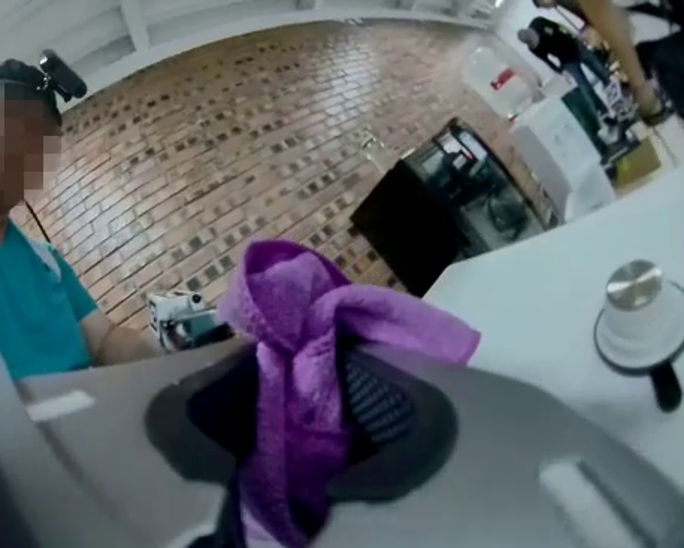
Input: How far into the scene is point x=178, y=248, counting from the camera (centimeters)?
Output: 66.4
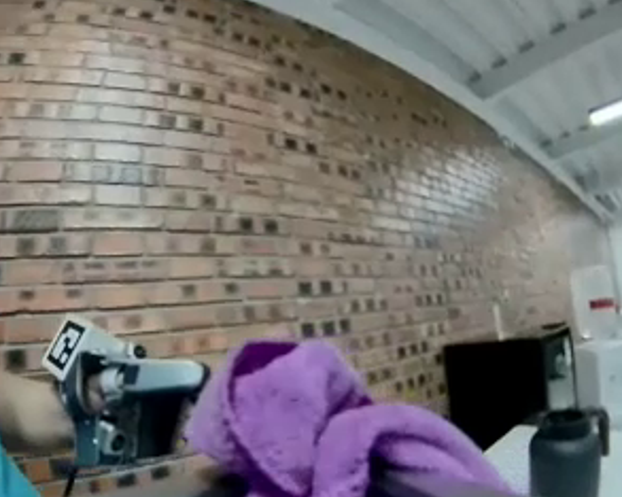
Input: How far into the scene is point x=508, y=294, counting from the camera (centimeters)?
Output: 166.4
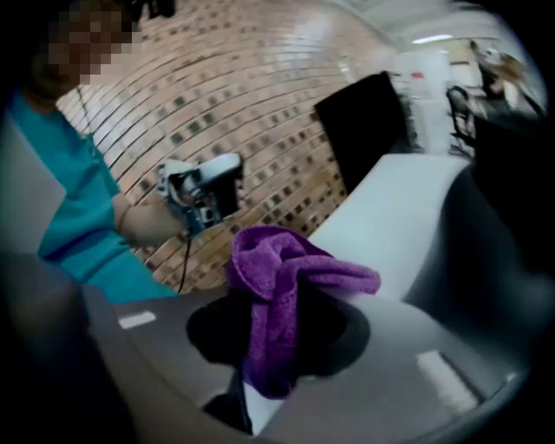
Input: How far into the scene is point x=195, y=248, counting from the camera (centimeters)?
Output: 48.9
